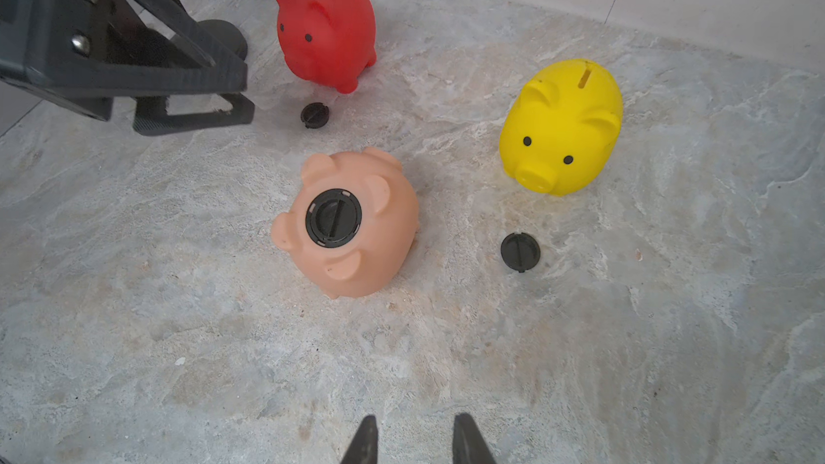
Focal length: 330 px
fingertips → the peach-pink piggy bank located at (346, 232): 17 centimeters
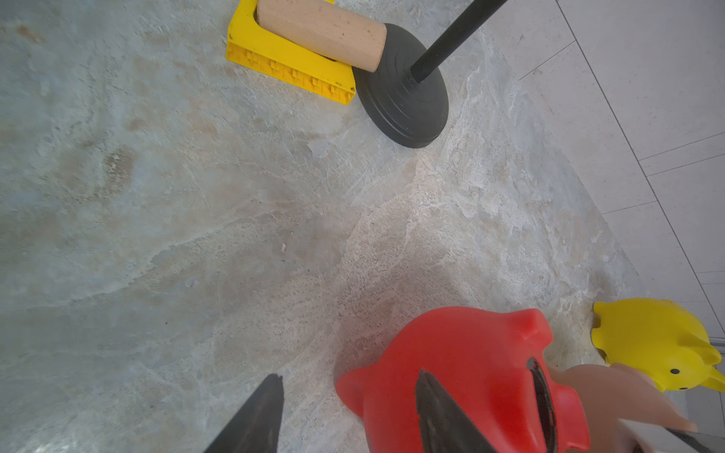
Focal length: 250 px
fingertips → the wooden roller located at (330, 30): 21 centimeters
